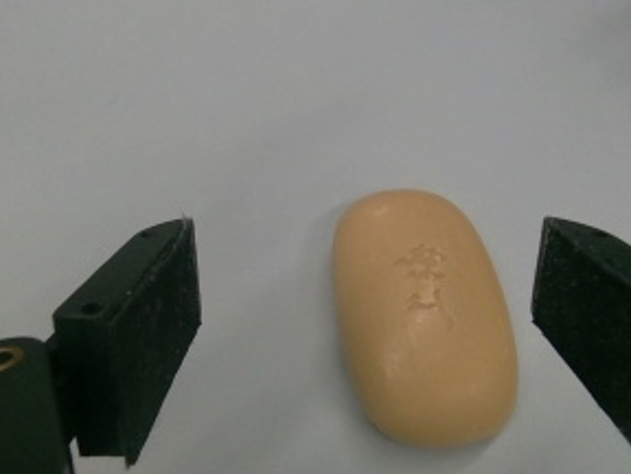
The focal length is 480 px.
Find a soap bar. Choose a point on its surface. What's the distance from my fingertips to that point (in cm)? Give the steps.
Where the fingertips would meet: at (358, 251), depth ≈ 11.4 cm
Soap bar: at (421, 312), depth ≈ 15.0 cm
Ahead = object depth − fingertip depth = 15.0 − 11.4 = 3.6 cm
Right of the fingertips ≈ 2.3 cm
Down from the fingertips ≈ 2.2 cm
Straight-line distance = √(ahead² + right² + down²) = √(3.6² + 2.3² + 2.2²) = 4.8 cm
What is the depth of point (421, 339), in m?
0.146
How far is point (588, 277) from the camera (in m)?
0.082
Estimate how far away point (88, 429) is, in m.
0.068
